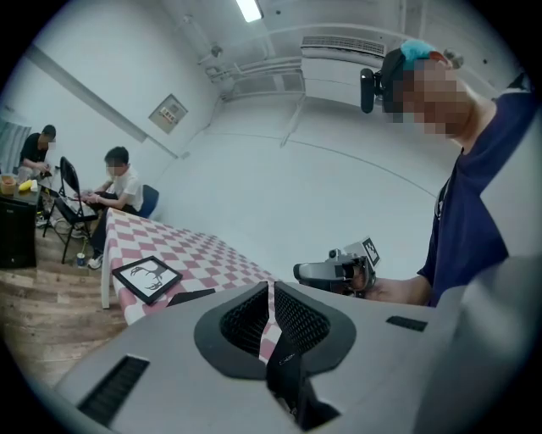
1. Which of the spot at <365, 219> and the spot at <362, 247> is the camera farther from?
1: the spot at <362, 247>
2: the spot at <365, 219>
2: the spot at <365, 219>
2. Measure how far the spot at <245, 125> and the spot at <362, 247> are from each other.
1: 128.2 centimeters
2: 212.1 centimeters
2: 212.1 centimeters
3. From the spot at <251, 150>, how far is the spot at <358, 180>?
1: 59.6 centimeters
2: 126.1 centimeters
2: 126.1 centimeters
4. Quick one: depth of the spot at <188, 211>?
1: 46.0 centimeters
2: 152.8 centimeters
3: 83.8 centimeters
2: 152.8 centimeters
